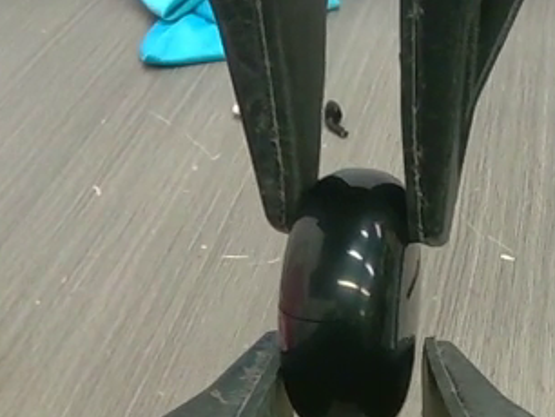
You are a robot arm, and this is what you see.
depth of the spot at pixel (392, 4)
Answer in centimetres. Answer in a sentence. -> The camera sees the spot at pixel (392, 4) at a depth of 68.5 cm.
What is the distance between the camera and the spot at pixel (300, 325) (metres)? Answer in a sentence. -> In this image, the depth of the spot at pixel (300, 325) is roughly 0.114 m.
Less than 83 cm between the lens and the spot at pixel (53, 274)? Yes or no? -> Yes.
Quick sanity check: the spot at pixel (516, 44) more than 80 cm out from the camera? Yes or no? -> No.
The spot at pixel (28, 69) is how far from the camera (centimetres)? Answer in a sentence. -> Seen from the camera, the spot at pixel (28, 69) lies at a depth of 69.6 cm.
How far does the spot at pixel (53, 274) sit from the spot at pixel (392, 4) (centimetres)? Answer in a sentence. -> The Euclidean distance from the spot at pixel (392, 4) to the spot at pixel (53, 274) measures 40.4 cm.
